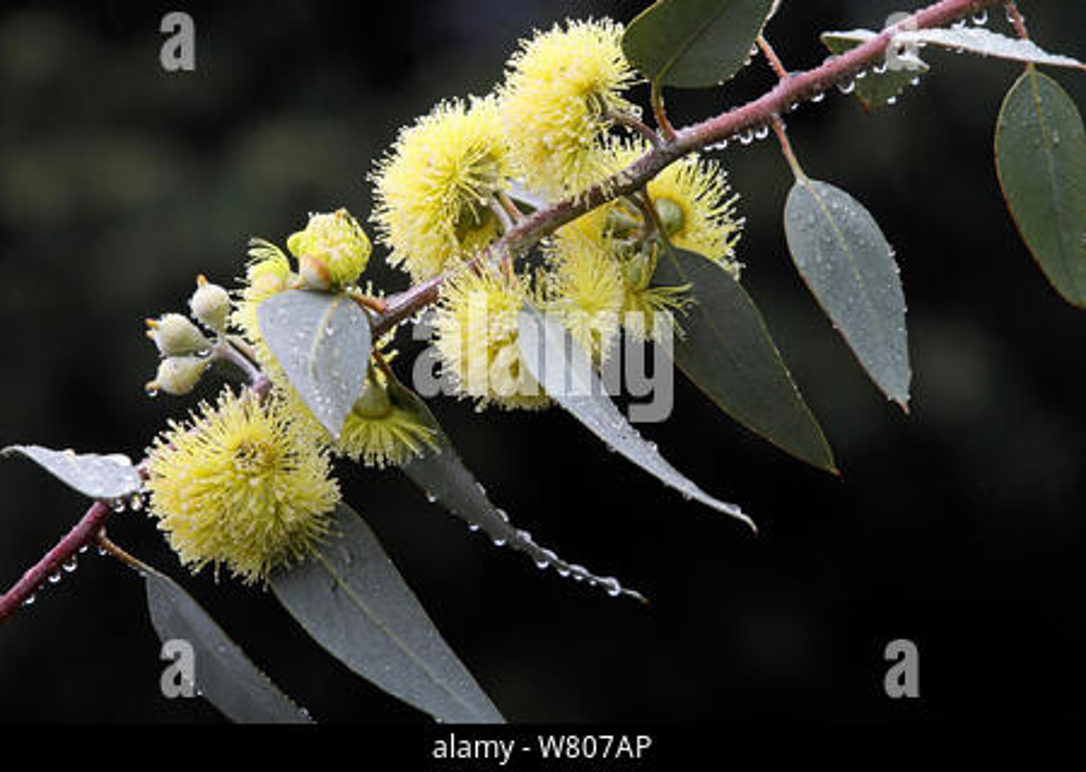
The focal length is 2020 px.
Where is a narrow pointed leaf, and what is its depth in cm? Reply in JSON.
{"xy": [476, 500], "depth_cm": 41.6}
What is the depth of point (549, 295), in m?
0.41
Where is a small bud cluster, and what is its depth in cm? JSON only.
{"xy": [187, 338], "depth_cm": 41.5}
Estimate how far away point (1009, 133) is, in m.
0.44
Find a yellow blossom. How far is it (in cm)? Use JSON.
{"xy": [240, 488], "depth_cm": 41.3}
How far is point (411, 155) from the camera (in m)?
0.44
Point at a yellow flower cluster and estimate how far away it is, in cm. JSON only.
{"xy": [428, 232], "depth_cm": 42.9}
